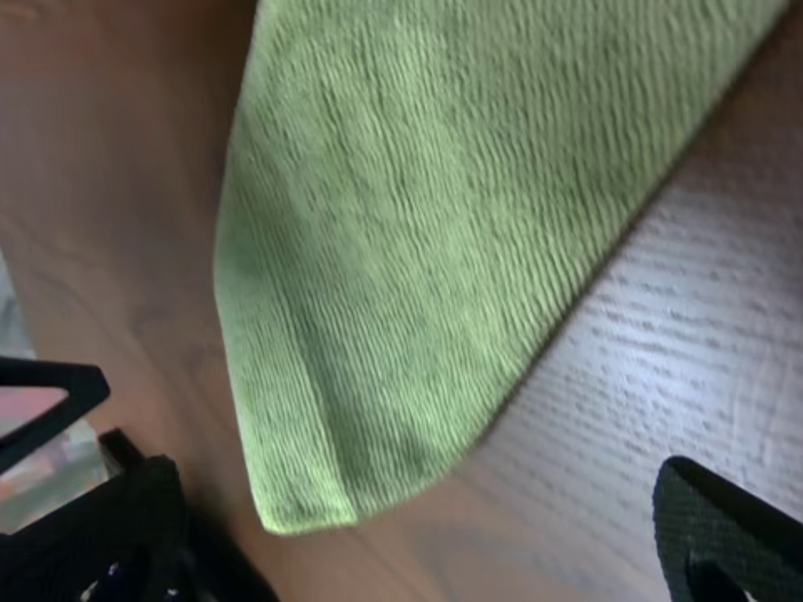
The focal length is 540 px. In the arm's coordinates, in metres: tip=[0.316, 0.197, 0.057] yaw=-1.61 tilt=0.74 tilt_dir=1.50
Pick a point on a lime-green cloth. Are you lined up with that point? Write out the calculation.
Lime-green cloth: pixel (465, 127)
Going straight down, the gripper lands at: (587, 357)
Gap right in the image ≈ -0.024 m
Gap up in the image ≈ 0.057 m
Image right, in the arm's axes = (cos(yaw), sin(yaw)) = (cos(-1.61), sin(-1.61)) = (-0.039, -0.999)
Image up, in the arm's axes = (-sin(yaw), cos(yaw)) = (0.999, -0.039)
Move = gap right · image right + gap up · image up = -0.024 · (-0.039, -0.999) + 0.057 · (0.999, -0.039) = (0.058, 0.022) m
Target = tip + move = (0.316, 0.197) + (0.058, 0.022) = (0.374, 0.219) m
Length of the move = √(0.058² + 0.022²) = 0.062 m
Lined up (within 0.02 m)? 0.062 ≥ 0.02, so no
